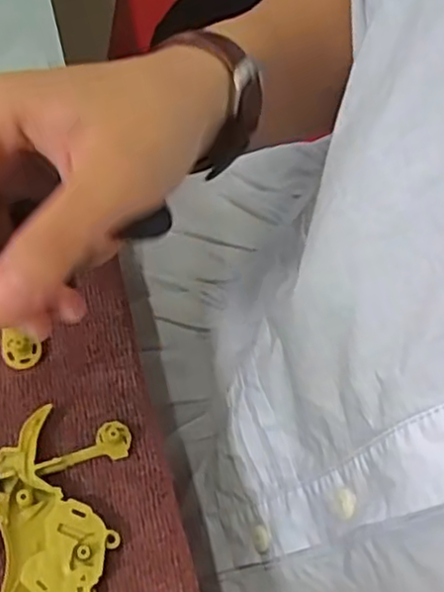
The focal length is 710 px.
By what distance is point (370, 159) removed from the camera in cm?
23.1

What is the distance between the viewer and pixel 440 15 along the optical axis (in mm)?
213

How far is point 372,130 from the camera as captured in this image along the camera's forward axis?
233mm

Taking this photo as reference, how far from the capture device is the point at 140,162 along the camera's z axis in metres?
0.206

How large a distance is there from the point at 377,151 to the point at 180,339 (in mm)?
181

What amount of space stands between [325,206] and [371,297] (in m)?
0.036

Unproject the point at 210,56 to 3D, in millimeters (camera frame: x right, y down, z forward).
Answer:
(-5, -83, 245)

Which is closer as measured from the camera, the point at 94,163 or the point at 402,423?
the point at 94,163

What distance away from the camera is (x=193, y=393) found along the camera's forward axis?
36.3cm

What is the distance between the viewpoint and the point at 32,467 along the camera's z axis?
0.864ft

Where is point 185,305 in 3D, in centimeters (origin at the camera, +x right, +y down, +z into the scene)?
(-2.1, 0.5, 39.0)

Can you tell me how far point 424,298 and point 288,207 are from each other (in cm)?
20.3

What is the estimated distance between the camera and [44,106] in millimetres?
207

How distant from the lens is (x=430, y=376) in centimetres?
21.8

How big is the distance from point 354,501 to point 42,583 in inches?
4.59

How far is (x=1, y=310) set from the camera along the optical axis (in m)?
0.186

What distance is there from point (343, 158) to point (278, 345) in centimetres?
8.8

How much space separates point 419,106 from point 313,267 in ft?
0.201

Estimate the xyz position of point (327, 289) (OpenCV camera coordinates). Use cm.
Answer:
(3.4, -0.2, 24.2)
